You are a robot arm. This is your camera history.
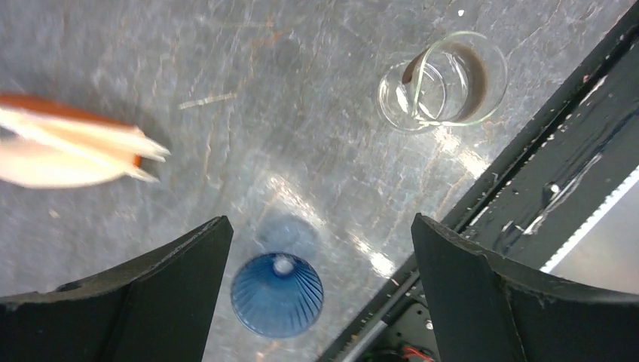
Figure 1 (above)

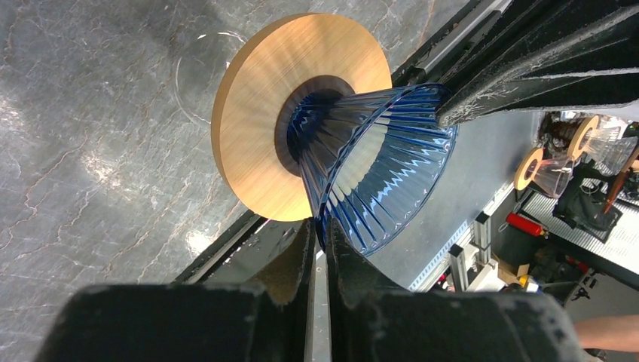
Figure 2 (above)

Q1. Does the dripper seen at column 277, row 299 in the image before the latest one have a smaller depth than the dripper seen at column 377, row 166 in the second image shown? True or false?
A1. false

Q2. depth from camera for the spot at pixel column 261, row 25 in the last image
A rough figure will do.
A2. 0.29 m

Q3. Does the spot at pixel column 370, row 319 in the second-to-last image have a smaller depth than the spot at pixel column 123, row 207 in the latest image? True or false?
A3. false

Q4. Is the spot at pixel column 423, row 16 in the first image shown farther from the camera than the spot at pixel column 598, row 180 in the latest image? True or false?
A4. false

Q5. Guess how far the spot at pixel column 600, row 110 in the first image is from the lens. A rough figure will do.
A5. 0.40 m

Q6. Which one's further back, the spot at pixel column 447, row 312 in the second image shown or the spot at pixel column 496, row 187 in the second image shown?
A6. the spot at pixel column 496, row 187 in the second image shown

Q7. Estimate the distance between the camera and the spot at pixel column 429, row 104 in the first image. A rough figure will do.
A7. 0.39 m

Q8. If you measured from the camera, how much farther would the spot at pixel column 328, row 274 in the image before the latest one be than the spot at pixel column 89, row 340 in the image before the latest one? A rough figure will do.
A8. 0.36 m

